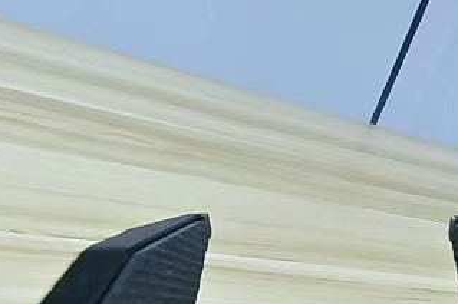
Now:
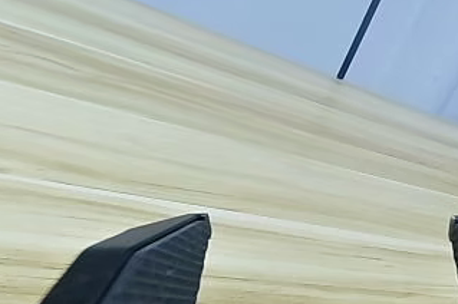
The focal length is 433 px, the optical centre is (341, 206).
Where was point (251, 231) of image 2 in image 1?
[312, 279]
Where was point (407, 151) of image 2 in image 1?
[445, 191]
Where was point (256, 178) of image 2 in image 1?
[311, 229]
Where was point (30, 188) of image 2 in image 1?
hidden
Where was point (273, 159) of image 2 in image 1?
[324, 210]
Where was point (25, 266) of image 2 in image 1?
out of view
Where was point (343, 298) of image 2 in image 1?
out of view
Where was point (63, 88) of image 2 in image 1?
[147, 160]
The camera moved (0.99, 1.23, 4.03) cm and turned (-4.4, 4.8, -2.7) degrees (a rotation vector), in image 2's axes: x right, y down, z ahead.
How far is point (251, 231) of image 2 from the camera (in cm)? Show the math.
Match in image 1: (312, 279)
Lens distortion: small
Without the rotation = (312, 279) rotated by (4.4, -4.8, 2.7) degrees = (273, 243)
Shift in x = 273 - 251 = 22 px
Pixels from centre = 273 - 341 = -68 px
Depth = (focal length * move right - pixels from centre * move ahead) / shift = (433 * 0.99 - (-68) * 4.03) / 22 = (428.67 - (-274.04)) / 22 = 702.71 / 22 = 31.9 cm
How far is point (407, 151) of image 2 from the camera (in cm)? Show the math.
Match in image 1: (445, 191)
Lens distortion: small
Without the rotation = (445, 191) rotated by (4.4, -4.8, 2.7) degrees = (409, 162)
Shift in y = 162 - 151 = 11 px
Pixels from centre = 162 - 206 = -44 px
Depth = (focal length * move down - pixels from centre * move ahead) / shift = (433 * 1.23 - (-44) * 4.03) / 11 = (532.59 - (-177.32)) / 11 = 709.91 / 11 = 64.5 cm
